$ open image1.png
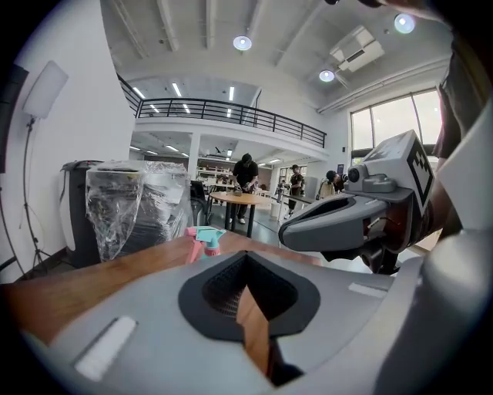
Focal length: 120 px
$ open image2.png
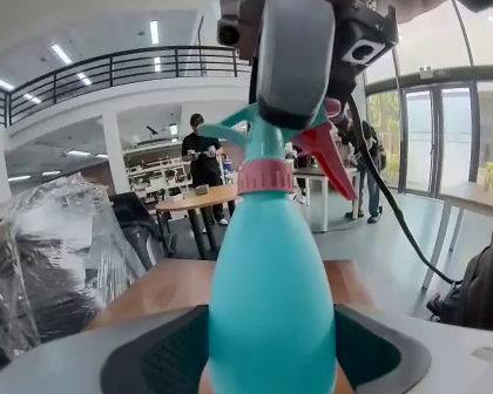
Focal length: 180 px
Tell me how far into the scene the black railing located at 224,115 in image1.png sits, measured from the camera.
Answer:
3.45 m
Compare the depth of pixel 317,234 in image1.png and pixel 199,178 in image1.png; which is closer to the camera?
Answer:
Pixel 317,234 in image1.png
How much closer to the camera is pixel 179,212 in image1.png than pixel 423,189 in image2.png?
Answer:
2.07 m
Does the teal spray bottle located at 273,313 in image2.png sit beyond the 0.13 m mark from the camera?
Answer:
Nope
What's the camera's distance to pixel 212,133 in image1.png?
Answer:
3.35 m
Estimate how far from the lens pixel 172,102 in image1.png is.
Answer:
3.01 m
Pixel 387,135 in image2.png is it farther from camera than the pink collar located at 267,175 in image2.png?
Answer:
Yep
